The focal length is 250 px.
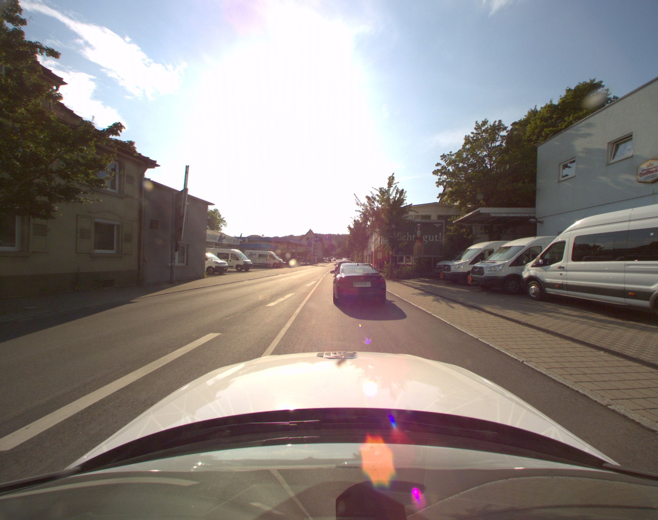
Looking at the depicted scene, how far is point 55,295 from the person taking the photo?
9217mm

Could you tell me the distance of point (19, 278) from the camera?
8.59 m

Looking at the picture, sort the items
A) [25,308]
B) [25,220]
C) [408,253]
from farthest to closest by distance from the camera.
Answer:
[408,253]
[25,220]
[25,308]

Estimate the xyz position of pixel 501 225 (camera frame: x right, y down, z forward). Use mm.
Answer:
(12548, -2456, 18406)

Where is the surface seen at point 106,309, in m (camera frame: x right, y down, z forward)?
(-6.95, 1.53, 7.53)

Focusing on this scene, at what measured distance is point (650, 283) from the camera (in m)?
5.42

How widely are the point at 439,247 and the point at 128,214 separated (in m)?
19.5

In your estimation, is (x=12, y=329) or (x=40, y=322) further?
(x=40, y=322)

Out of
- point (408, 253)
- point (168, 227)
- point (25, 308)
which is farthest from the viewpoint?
point (408, 253)

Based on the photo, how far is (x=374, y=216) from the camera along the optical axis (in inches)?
649

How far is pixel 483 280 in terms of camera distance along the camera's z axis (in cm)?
1037

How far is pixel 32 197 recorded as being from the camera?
7153 millimetres

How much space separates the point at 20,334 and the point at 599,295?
1348 cm

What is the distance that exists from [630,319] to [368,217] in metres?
14.0

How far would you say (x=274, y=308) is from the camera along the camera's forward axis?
25.1ft

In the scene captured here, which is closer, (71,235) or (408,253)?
(71,235)

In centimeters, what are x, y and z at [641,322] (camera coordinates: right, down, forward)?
(709, 146, 567)

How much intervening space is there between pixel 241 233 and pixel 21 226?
46.7 metres

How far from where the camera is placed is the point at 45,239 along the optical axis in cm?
927

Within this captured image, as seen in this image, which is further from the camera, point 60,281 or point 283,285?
point 283,285

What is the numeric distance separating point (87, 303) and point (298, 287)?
26.9 feet

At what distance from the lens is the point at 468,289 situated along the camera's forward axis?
11.7m

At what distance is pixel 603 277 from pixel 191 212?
1993 centimetres
